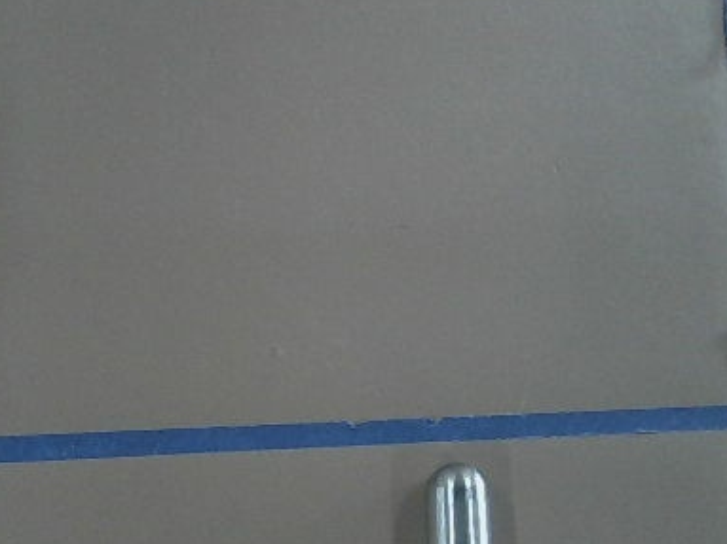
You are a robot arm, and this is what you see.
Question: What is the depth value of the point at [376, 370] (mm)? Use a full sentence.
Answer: The point at [376, 370] appears at a camera distance of 344 mm.

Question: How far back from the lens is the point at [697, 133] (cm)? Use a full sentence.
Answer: Seen from the camera, the point at [697, 133] lies at a depth of 37.7 cm.

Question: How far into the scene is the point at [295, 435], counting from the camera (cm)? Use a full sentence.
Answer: The point at [295, 435] has a depth from the camera of 33.6 cm.

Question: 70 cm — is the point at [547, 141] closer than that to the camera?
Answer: yes

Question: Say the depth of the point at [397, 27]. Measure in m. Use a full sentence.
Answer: In camera coordinates, the point at [397, 27] has a depth of 0.365 m.

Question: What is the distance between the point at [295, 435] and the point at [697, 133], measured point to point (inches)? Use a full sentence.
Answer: Measured in 3D, the distance from the point at [295, 435] to the point at [697, 133] is 8.2 in.

